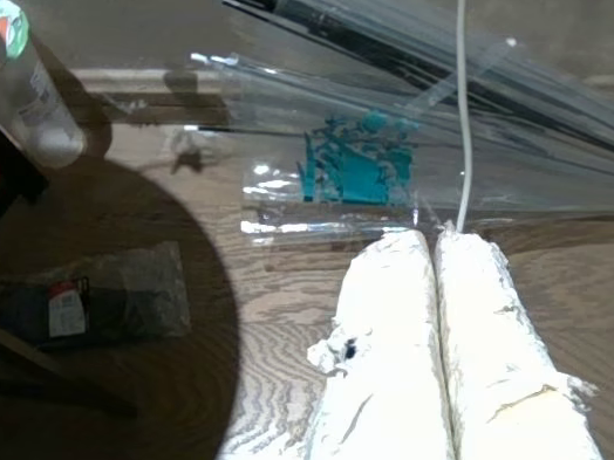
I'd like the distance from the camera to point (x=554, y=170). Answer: about 70.1 cm
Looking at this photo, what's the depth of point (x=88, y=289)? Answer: about 81.2 cm
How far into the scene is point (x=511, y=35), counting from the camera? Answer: about 72.6 cm
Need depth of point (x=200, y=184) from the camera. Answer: about 85.3 cm
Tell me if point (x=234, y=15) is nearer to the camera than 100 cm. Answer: yes
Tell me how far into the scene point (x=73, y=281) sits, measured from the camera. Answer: about 81.6 cm
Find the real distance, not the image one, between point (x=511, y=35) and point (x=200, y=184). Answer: about 36.3 cm
